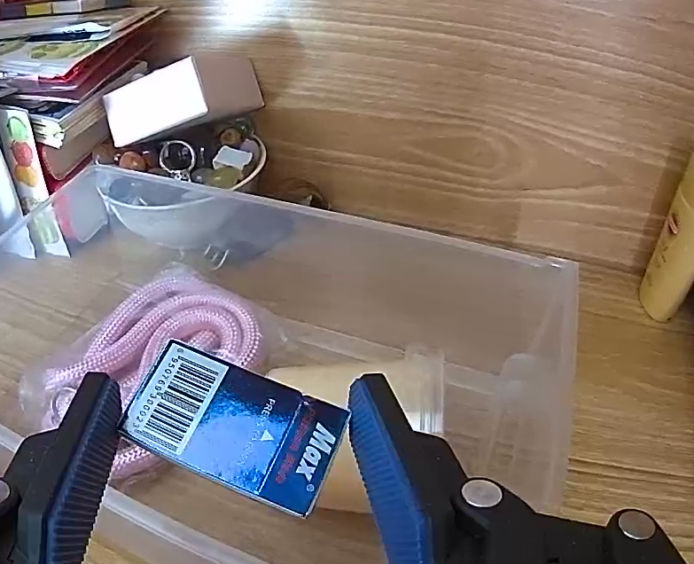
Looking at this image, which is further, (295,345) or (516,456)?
(295,345)

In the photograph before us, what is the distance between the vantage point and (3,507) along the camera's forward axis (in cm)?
6.6

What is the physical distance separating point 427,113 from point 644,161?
0.471 feet

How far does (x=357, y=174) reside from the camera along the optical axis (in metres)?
0.364

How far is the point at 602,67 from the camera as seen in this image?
27.7cm

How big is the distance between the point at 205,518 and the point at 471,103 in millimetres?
266

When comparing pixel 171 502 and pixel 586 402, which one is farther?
pixel 586 402

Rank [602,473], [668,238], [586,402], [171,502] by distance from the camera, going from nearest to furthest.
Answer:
[171,502]
[602,473]
[586,402]
[668,238]

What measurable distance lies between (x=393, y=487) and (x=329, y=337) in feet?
0.651

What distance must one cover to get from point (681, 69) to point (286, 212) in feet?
0.803

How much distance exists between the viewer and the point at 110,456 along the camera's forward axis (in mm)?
101

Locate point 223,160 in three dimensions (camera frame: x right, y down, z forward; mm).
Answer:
(-72, -72, 314)

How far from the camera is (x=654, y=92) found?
0.275 metres

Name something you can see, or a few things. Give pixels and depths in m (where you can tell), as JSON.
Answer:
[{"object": "yellow bottle", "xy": [682, 232], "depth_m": 0.273}, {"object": "bin", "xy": [417, 240], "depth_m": 0.239}, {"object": "blue Max box", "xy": [240, 434], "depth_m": 0.116}, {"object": "cream cylinder", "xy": [408, 397]}, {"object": "coiled pink rope", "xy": [167, 320]}]

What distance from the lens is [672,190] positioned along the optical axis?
30.6cm

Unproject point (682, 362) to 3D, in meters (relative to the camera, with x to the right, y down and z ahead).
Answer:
(0.207, 0.050, 0.286)

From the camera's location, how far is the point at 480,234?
36.5 cm

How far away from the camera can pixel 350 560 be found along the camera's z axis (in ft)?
0.659
